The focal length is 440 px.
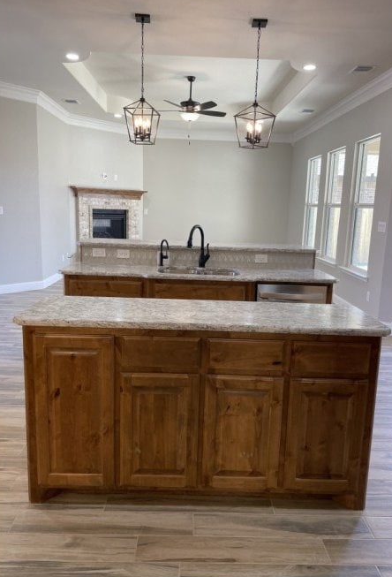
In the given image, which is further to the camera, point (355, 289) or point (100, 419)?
point (355, 289)

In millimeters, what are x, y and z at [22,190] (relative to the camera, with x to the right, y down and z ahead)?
(-2566, -1449, 6551)

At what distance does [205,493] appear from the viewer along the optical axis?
215cm

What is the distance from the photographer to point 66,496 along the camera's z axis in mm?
2158

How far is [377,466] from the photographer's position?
2516 millimetres

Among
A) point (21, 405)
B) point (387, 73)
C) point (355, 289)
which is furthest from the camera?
point (355, 289)

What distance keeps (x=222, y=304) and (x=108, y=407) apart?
797 millimetres

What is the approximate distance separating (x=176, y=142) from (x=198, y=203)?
1.38 meters

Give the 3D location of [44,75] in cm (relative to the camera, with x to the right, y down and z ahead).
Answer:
(-188, -263, 550)

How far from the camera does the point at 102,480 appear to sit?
81.1 inches

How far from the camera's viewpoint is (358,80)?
531cm

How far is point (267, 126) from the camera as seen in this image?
616cm

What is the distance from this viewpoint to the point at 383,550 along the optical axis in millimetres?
1874

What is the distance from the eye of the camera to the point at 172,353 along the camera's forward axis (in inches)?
76.7

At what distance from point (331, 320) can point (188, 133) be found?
820 cm

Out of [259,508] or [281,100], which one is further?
[281,100]

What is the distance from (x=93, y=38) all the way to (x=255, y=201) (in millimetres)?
6045

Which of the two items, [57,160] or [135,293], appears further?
[57,160]

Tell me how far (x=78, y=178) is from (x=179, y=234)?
8.49 feet

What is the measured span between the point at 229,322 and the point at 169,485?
83 centimetres

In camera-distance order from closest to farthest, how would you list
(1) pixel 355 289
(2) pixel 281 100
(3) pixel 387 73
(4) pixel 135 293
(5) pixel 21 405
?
(5) pixel 21 405, (4) pixel 135 293, (3) pixel 387 73, (1) pixel 355 289, (2) pixel 281 100

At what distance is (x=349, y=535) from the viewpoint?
6.41ft

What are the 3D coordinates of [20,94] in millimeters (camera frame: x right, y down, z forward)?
(-2469, -2724, 6251)
